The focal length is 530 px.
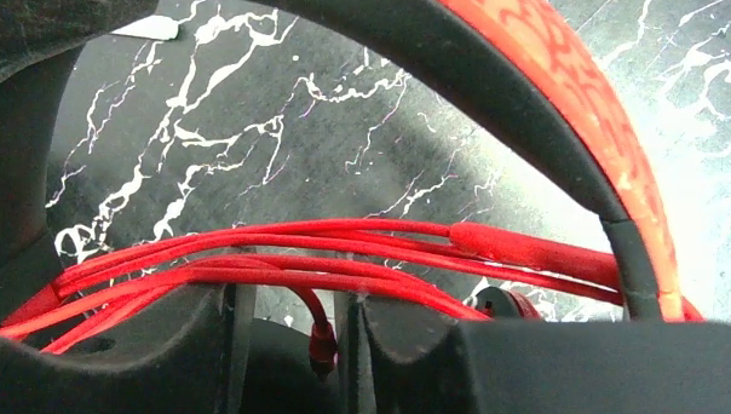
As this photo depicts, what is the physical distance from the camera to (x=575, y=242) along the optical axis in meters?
0.275

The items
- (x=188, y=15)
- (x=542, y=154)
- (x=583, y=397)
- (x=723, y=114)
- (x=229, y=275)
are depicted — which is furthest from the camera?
(x=188, y=15)

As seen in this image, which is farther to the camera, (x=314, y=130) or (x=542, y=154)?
(x=314, y=130)

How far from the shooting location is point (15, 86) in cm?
9.9

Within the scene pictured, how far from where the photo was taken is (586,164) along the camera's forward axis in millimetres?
71

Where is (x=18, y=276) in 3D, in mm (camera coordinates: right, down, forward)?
(-92, 19, 131)

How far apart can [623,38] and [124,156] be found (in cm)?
29.1

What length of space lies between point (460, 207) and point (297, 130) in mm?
101

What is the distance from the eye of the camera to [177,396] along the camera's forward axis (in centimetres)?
7.9

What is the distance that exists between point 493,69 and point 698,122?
24.4 cm

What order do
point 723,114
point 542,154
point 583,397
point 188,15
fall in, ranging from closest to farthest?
1. point 583,397
2. point 542,154
3. point 723,114
4. point 188,15

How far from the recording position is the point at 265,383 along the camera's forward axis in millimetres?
303

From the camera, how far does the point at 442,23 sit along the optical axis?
6.3 centimetres

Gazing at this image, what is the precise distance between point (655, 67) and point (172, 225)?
277mm

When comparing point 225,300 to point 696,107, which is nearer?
point 225,300

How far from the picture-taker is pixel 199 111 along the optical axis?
310 mm

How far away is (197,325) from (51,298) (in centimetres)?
7.9

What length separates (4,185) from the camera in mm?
115

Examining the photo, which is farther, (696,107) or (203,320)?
(696,107)

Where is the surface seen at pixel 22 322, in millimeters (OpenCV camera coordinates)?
(-88, 30, 127)

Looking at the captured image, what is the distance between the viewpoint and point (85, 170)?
1.072 ft

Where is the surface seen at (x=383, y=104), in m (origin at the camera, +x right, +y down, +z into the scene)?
(0.009, -0.056, 0.290)

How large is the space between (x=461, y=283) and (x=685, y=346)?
25.4 cm
